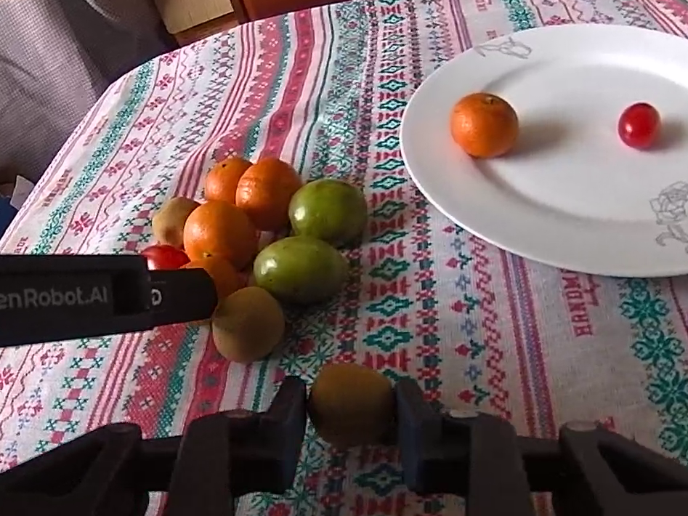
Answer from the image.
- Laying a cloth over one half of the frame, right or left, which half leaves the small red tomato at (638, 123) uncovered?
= left
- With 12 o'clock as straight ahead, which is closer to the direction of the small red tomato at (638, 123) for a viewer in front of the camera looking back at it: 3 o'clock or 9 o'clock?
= 9 o'clock
